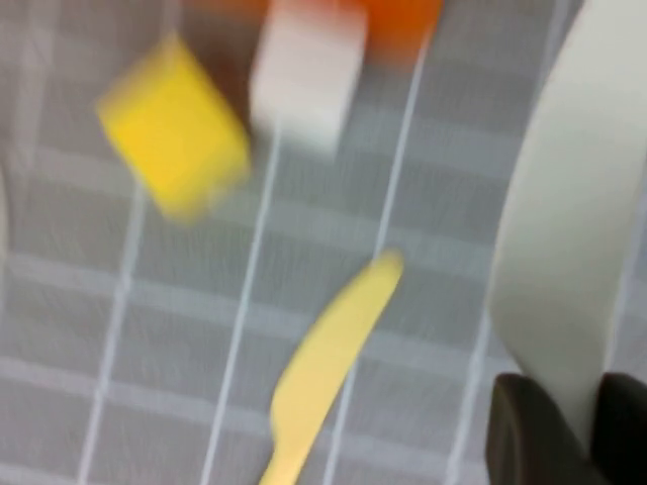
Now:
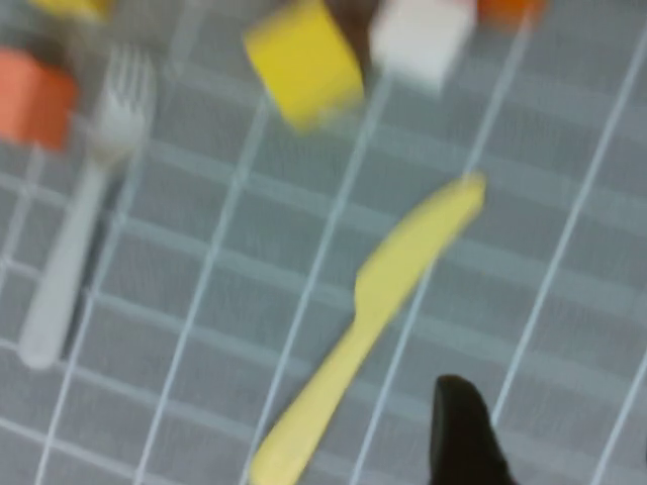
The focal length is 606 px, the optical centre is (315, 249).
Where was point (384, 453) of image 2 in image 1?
out of view
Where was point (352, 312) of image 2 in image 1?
[272, 440]
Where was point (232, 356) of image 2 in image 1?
out of view
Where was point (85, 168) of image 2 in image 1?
out of view
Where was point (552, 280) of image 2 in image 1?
[476, 374]
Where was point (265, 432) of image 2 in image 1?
out of view
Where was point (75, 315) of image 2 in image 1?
out of view
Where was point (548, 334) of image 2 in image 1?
[481, 433]
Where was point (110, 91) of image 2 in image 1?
out of view
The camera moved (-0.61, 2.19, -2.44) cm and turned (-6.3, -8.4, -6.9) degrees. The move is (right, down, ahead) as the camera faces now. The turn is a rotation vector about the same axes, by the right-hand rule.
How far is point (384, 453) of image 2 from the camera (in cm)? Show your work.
Same point in image 1: out of view, so can't triangulate
Depth: about 28.4 cm
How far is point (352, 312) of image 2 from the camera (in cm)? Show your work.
Same point in image 1: (272, 440)
Lens distortion: small
With the camera's turn undone = (272, 440) rotated by (6.3, 8.4, 6.9) degrees = (343, 368)
Shift in y = 368 - 312 = 56 px
Pixels from centre = 368 - 249 = 119 px
Depth = (focal length * move down - pixels from centre * move ahead) / shift = (606 * 2.19 - 119 * (-2.44)) / 56 = (1327.14 - (-290.36)) / 56 = 1617.5 / 56 = 28.9 cm
